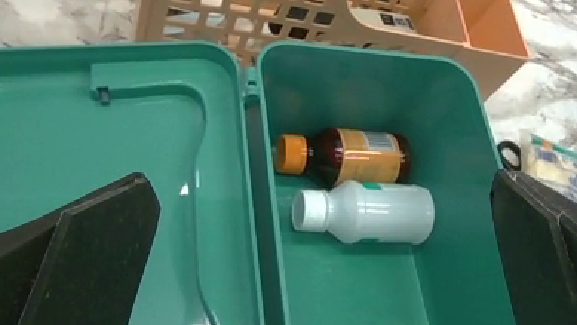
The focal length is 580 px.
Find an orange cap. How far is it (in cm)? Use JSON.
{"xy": [291, 147], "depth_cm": 41.7}
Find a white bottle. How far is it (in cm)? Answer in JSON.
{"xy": [356, 211], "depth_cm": 40.4}
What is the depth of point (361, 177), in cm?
43.2
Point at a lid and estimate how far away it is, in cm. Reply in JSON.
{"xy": [37, 126], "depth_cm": 31.3}
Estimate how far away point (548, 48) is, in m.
0.670
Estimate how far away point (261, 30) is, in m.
0.435
